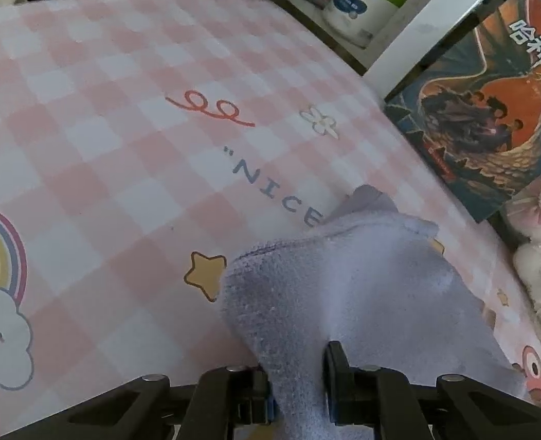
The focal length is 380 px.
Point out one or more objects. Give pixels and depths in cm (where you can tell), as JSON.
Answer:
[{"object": "upright book", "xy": [505, 104], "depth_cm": 32.8}, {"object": "pink checked table mat", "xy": [74, 108], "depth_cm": 19.6}, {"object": "soft lavender cloth", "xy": [347, 278]}]

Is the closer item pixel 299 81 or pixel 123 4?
pixel 123 4

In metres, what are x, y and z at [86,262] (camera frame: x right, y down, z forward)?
(-0.081, 0.017, 0.154)

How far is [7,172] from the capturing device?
15.5 centimetres

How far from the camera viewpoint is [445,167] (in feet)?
1.222

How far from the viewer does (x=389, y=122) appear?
1.306 ft

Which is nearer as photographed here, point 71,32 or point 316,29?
point 71,32

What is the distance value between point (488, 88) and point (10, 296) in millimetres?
424

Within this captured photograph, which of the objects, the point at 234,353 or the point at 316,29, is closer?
the point at 234,353

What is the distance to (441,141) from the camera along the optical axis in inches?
14.70

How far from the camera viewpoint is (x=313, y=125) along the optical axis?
1.020ft

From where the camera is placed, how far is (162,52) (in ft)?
0.878

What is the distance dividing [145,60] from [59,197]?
137 mm

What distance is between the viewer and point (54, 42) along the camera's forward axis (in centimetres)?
21.8

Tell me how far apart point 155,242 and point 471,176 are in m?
0.321

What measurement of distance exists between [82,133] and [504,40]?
39.5 centimetres

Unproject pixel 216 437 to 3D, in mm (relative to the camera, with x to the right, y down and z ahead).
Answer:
(-11, 41, 65)

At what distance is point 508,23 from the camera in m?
0.314
